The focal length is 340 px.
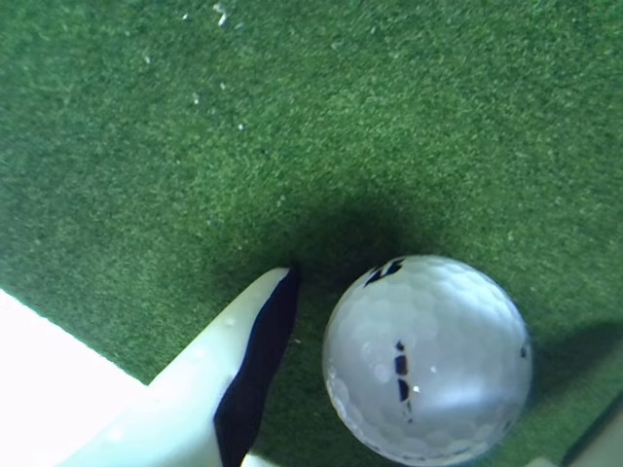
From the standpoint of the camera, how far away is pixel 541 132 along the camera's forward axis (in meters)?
0.094

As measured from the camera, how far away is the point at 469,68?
8.6cm

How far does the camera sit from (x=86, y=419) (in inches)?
5.59

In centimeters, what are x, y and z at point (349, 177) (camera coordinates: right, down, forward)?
(1.9, -2.3, 9.8)

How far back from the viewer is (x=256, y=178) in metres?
0.098

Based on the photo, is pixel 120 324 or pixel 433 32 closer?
pixel 433 32

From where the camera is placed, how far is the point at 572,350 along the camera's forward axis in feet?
0.384

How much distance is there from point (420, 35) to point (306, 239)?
6.0 centimetres

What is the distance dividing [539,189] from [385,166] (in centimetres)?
4.7

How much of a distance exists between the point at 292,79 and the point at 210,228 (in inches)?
1.88

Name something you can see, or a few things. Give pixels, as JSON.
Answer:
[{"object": "ball", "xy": [426, 358]}]

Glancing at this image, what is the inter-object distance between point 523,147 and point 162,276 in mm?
115

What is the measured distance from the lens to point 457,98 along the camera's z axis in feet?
0.294

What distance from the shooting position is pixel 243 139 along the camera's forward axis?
0.093 metres

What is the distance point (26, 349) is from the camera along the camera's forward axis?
124 millimetres

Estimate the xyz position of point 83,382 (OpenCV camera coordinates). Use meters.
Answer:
(-0.078, 0.050, 0.132)
